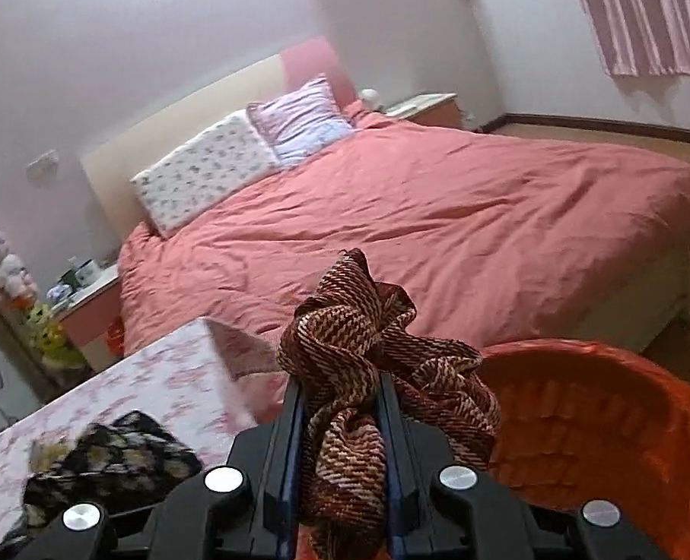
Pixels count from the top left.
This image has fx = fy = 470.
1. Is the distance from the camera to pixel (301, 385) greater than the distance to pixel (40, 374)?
No.
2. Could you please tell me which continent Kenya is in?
Kenya is in Africa.
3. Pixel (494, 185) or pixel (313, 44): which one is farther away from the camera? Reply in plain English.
From the camera's viewpoint, the farther of pixel (494, 185) and pixel (313, 44) is pixel (313, 44).
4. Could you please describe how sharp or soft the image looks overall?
The image looks a little soft, with fine details slightly smeared.
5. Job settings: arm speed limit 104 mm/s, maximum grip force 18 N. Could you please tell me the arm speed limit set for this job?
104 mm/s
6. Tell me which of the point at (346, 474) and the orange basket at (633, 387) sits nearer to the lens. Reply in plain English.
For the point at (346, 474) versus the orange basket at (633, 387), closer to the camera is the point at (346, 474).
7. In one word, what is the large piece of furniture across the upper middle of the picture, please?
Bed
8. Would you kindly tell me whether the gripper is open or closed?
Closed around some fabric
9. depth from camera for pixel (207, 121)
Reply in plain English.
Relative to the camera, pixel (207, 121) sits at a depth of 2.20 meters.
